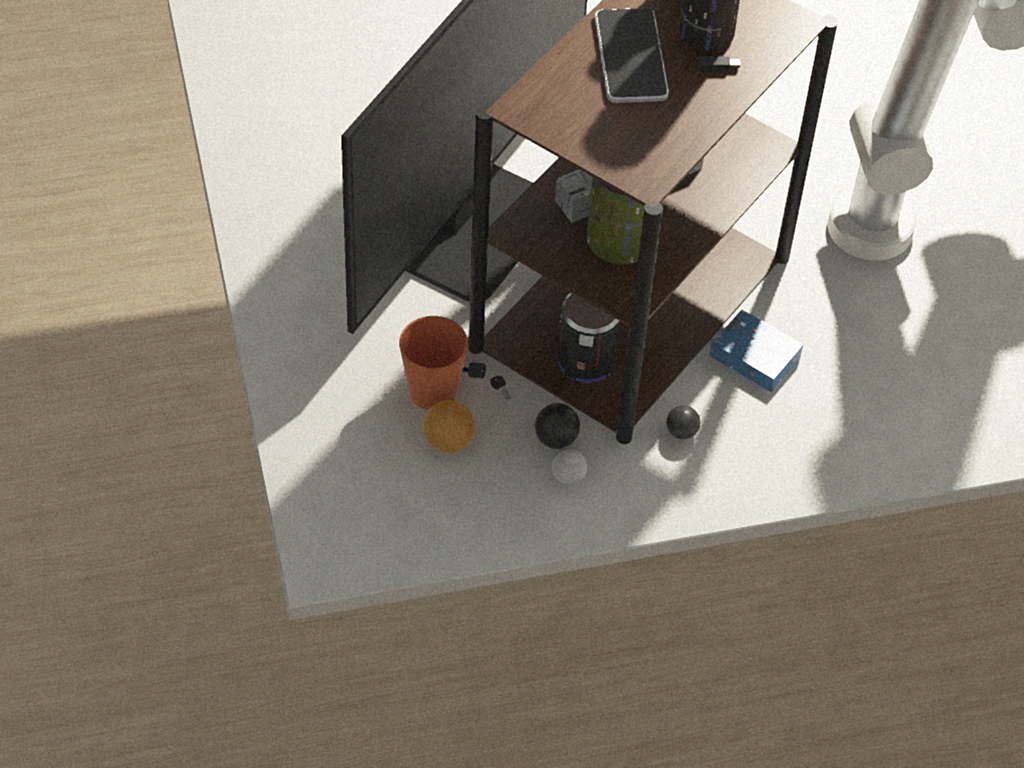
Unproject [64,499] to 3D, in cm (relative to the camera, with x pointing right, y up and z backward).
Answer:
(-73.6, -19.0, -379.9)

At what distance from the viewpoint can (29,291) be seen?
13.313ft

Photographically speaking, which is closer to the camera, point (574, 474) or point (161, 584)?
point (574, 474)

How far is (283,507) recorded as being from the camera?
2.799m

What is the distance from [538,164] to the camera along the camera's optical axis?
10.330ft

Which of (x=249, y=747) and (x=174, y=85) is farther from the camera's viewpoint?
(x=174, y=85)

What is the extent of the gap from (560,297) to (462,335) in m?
0.207

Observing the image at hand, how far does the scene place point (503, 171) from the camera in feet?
10.253

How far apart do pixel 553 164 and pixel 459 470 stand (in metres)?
0.395

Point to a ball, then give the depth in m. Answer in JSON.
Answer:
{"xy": [569, 467], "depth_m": 2.802}

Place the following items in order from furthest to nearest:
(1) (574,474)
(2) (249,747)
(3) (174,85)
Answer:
(3) (174,85) > (2) (249,747) > (1) (574,474)

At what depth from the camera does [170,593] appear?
12.135 feet

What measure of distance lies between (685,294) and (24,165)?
168.1 cm

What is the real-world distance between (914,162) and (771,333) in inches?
11.08

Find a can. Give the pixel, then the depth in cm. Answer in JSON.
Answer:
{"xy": [586, 341], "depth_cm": 284.8}

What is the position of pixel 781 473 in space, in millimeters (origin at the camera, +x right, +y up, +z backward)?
(333, -111, -2855)

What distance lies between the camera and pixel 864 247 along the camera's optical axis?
3.045 metres

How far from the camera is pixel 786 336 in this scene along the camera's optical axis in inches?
116.08

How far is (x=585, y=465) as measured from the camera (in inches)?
110.81
